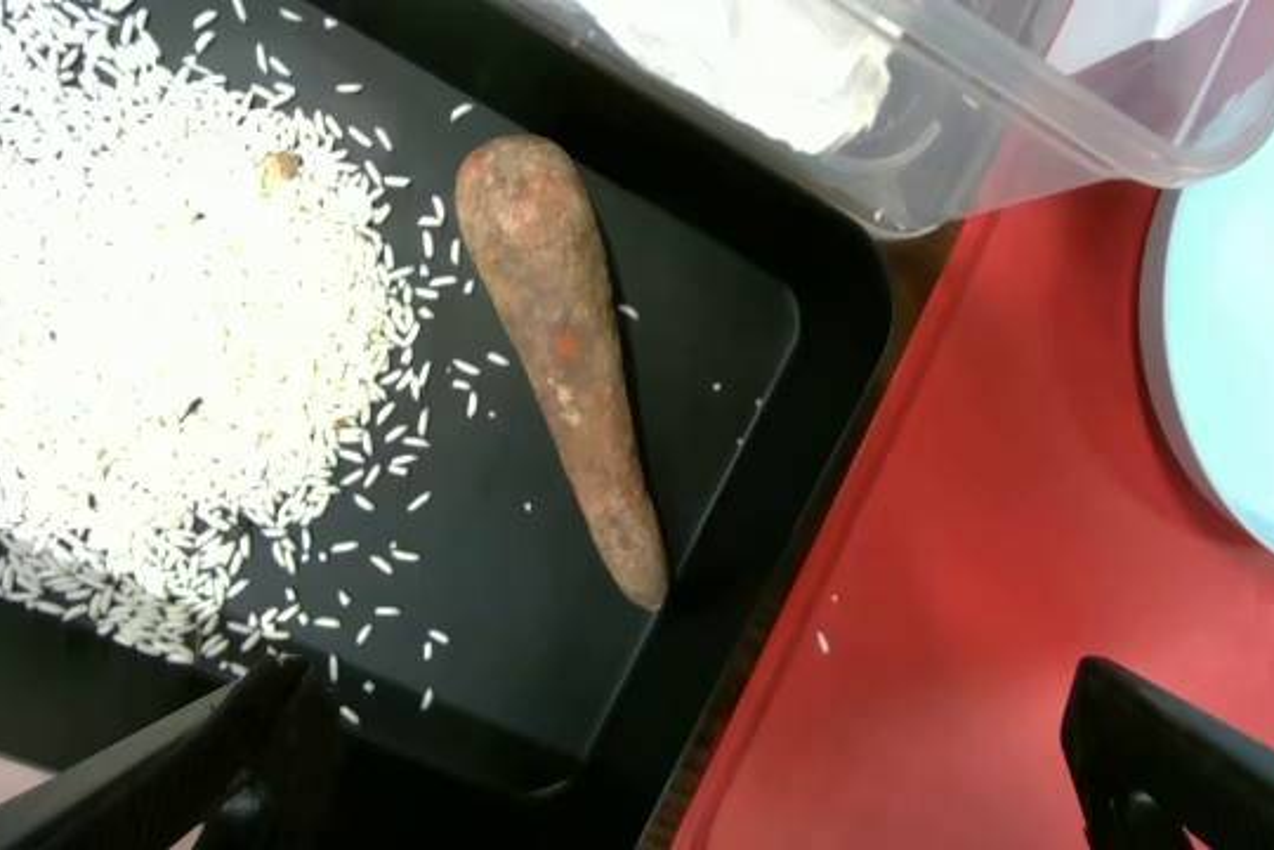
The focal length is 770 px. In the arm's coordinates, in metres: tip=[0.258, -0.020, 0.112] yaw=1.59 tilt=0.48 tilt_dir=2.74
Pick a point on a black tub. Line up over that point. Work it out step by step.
Black tub: at (569, 676)
Going straight down, the gripper lands at: (608, 545)
Error right in the picture ≈ -0.009 m
Error up in the picture ≈ -0.040 m
Picture right, in the arm's axes = (cos(yaw), sin(yaw)) = (cos(1.59), sin(1.59)) = (-0.019, 1.000)
Picture up, in the arm's axes = (-sin(yaw), cos(yaw)) = (-1.000, -0.019)
Move = error right * picture right + error up * picture up = -0.009 * (-0.019, 1.000) + (-0.040) * (-1.000, -0.019) = (0.040, -0.008) m
New position = tip + move = (0.258, -0.020) + (0.040, -0.008) = (0.298, -0.028) m
Length of the move = sqrt(0.040^2 + (-0.008)^2) = 0.041 m
Already lined up (within 0.02 m)? 0.041 >= 0.02, so no
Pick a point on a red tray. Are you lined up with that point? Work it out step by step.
Red tray: at (1025, 551)
Going straight down, the gripper lands at: (608, 545)
Error right in the picture ≈ 0.135 m
Error up in the picture ≈ -0.008 m
Picture right, in the arm's axes = (cos(yaw), sin(yaw)) = (cos(1.59), sin(1.59)) = (-0.019, 1.000)
Picture up, in the arm's axes = (-sin(yaw), cos(yaw)) = (-1.000, -0.019)
Move = error right * picture right + error up * picture up = 0.135 * (-0.019, 1.000) + (-0.008) * (-1.000, -0.019) = (0.005, 0.135) m
New position = tip + move = (0.258, -0.020) + (0.005, 0.135) = (0.263, 0.115) m
Length of the move = sqrt(0.005^2 + 0.135^2) = 0.135 m
Lined up (within 0.02 m)? 0.135 >= 0.02, so no
